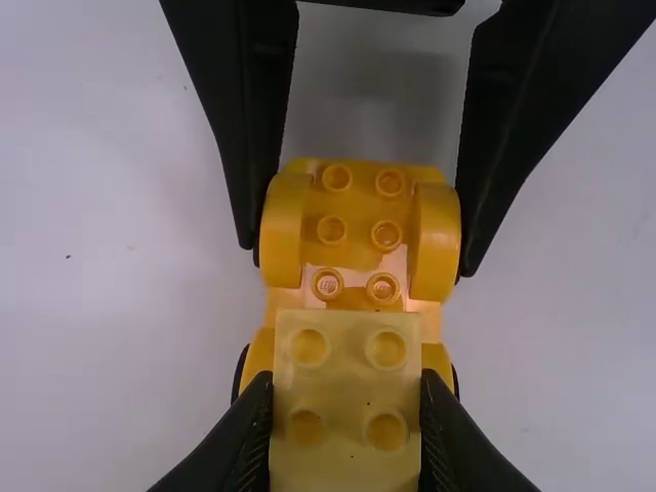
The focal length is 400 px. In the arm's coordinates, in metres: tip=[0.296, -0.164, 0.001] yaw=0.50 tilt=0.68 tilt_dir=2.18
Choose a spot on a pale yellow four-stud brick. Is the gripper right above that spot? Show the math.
Pale yellow four-stud brick: at (349, 349)
Going straight down, the gripper lands at: (338, 395)
Gap right in the image ≈ 0.004 m
Gap up in the image ≈ 0.011 m
Image right, in the arm's axes = (cos(yaw), sin(yaw)) = (cos(0.50), sin(0.50)) = (0.878, 0.479)
Image up, in the arm's axes = (-sin(yaw), cos(yaw)) = (-0.479, 0.878)
Move = gap right × image right + gap up × image up = 0.004 × (0.878, 0.479) + 0.011 × (-0.479, 0.878) = (-0.002, 0.012) m
New position = tip + move = (0.296, -0.164) + (-0.002, 0.012) = (0.294, -0.152) m
Distance to move = √((-0.002)² + 0.012²) = 0.012 m
Lined up (within 0.02 m)? 0.012 < 0.02, so yes
